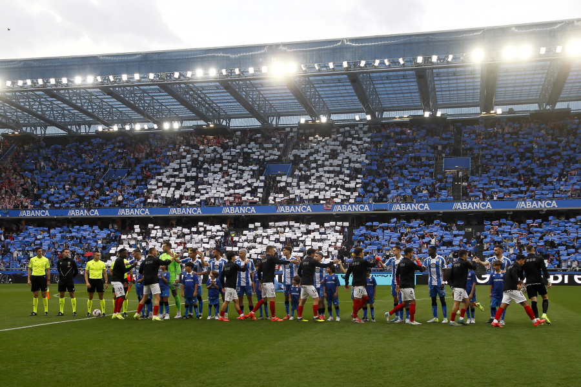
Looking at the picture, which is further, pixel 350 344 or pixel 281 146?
pixel 281 146

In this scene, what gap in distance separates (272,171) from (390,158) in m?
9.60

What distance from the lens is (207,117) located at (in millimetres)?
46594

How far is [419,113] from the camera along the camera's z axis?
47469 millimetres

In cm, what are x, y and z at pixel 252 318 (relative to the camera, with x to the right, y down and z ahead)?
(-111, 366, 1673)

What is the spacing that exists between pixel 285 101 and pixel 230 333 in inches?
1302

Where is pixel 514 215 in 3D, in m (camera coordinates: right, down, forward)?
(15.93, 1.54, 40.62)

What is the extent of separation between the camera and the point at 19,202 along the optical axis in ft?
157

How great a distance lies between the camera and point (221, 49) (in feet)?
113

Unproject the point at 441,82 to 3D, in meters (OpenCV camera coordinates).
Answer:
(10.46, -7.69, 39.41)

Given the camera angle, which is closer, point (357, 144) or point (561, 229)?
point (561, 229)

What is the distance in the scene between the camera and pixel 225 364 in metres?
9.66

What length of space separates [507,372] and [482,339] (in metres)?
3.63

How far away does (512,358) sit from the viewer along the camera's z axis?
9.91 meters

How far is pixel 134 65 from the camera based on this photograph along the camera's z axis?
1396 inches

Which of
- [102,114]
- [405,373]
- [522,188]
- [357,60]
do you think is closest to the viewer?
[405,373]

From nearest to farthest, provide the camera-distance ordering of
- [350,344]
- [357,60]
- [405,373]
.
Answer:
1. [405,373]
2. [350,344]
3. [357,60]

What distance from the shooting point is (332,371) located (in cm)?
908

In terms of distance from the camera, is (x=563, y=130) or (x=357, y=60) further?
(x=563, y=130)

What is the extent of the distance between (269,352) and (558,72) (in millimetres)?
30744

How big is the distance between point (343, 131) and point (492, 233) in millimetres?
15290

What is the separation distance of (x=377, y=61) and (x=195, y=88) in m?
13.7

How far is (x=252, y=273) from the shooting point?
1681 cm
